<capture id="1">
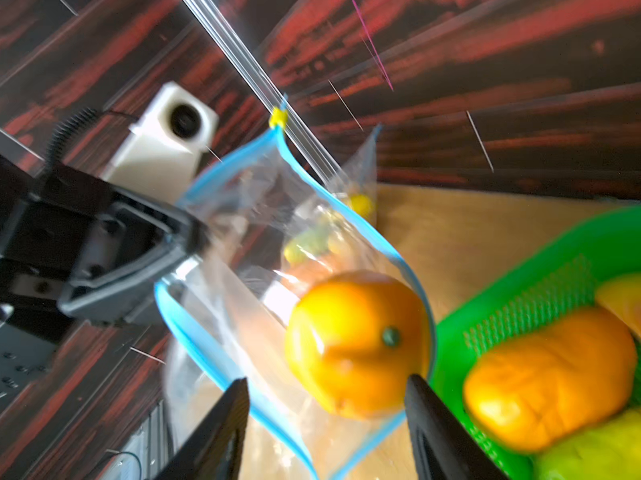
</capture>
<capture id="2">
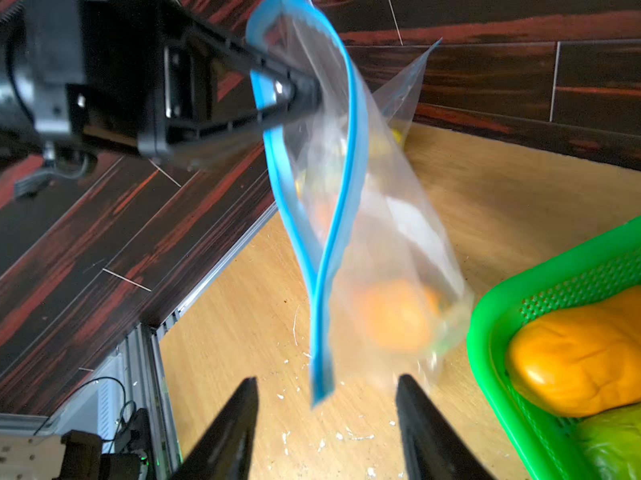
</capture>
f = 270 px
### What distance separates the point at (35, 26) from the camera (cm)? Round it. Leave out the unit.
10

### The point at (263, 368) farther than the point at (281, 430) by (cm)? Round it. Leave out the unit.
6

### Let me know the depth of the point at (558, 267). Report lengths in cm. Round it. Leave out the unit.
24

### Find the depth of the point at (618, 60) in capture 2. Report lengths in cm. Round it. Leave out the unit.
28

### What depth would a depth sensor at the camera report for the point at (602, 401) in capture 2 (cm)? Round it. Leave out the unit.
21

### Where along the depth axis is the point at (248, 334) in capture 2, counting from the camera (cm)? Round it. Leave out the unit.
49

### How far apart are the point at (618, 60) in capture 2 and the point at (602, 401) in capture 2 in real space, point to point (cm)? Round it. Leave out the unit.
31

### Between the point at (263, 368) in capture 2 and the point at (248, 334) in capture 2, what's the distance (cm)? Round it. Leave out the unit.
7

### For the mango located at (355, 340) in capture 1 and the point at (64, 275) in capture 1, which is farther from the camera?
point at (64, 275) in capture 1

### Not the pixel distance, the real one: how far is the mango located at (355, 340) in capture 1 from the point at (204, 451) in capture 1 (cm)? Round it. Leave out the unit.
6

